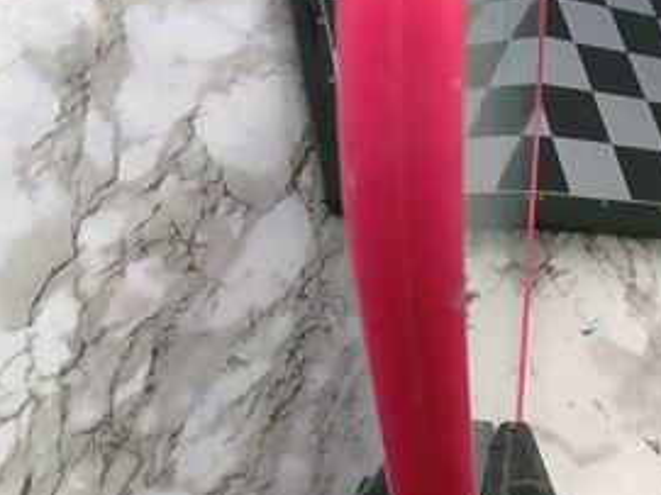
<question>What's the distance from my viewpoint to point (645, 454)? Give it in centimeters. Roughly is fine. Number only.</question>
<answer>40</answer>
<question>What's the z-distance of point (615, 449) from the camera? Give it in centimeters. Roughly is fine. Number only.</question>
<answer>39</answer>
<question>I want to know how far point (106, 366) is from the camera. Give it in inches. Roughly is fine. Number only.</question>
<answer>14</answer>
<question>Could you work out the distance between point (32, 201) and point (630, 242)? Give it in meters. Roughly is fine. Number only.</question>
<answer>0.28</answer>
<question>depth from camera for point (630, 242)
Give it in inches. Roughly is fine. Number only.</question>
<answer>19</answer>
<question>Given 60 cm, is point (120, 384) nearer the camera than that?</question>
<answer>yes</answer>
